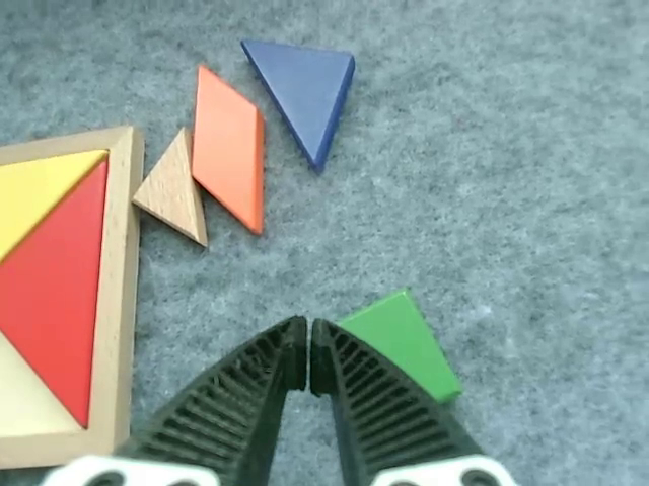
I'd like the distance from the camera to the wooden triangle located at (174, 190). Answer in a sentence. -> The wooden triangle located at (174, 190) has a depth from the camera of 0.166 m.
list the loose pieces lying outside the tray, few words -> blue triangle, orange parallelogram, tan triangle, green block
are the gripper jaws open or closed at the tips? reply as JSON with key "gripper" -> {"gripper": "closed"}
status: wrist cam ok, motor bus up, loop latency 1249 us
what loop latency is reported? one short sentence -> The reported loop latency is 1249 us.
What's the depth of pixel (438, 345) in this frame? Answer in a sentence. -> As far as I can tell, pixel (438, 345) is 0.145 m from the camera.
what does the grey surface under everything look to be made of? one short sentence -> It looks like a felt or carpet-like fabric.
How far is pixel (617, 70) from me, looking through this camera? Answer in a sentence. -> From the viewpoint of this photo, pixel (617, 70) is 0.165 m away.
How much distance separates the camera from pixel (160, 181)? Tell me briefly. -> The distance between the lens and pixel (160, 181) is 0.168 m.
